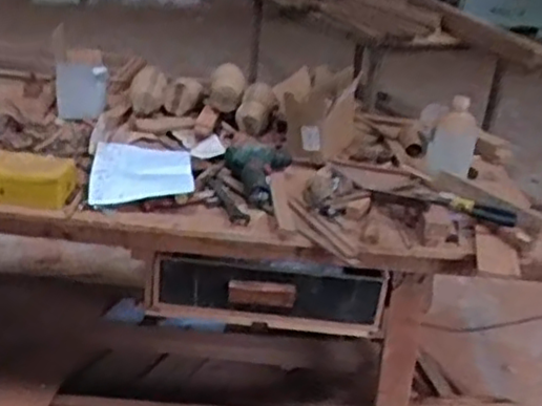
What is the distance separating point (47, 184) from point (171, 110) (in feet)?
1.899

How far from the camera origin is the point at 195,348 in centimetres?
190.4

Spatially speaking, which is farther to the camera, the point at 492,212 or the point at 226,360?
the point at 226,360

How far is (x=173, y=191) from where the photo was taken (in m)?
1.428

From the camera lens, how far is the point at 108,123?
174.2cm

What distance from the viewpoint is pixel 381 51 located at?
280.5 cm

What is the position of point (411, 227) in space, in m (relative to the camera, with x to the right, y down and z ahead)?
(0.275, 0.048, 1.440)

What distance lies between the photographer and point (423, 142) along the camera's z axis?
1702 millimetres

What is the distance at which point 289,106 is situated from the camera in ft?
5.394

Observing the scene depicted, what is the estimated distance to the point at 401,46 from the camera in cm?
278.2

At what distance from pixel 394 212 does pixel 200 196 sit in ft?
1.283

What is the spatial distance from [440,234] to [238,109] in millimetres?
641

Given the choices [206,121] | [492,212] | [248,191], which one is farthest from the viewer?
[206,121]

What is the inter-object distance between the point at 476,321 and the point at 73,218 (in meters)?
1.407

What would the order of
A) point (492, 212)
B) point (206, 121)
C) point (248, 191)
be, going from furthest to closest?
point (206, 121), point (248, 191), point (492, 212)

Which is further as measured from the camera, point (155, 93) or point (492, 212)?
point (155, 93)

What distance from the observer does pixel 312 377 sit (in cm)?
190.5

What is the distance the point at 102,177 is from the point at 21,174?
0.162m

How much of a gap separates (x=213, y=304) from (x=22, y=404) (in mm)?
536

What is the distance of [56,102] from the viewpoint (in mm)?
1935

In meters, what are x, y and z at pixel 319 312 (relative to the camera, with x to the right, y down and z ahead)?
(0.095, 0.215, 1.413)

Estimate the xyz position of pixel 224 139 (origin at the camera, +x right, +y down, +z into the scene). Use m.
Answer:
(-0.112, -0.152, 1.721)

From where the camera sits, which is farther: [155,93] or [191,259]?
[155,93]
